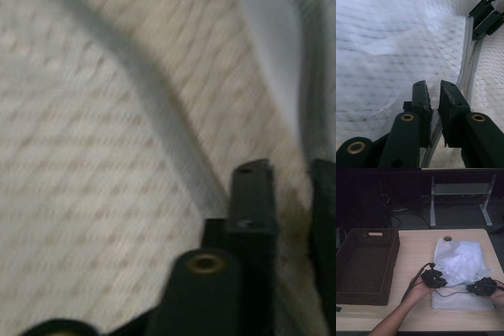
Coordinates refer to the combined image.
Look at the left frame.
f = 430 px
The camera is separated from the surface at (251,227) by 7.8 centimetres.
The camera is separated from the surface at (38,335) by 6.6 centimetres.
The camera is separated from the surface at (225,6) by 15.9 centimetres.
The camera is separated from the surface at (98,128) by 15.8 centimetres.
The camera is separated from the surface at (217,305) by 6.3 centimetres.
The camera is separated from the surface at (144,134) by 15.2 centimetres.
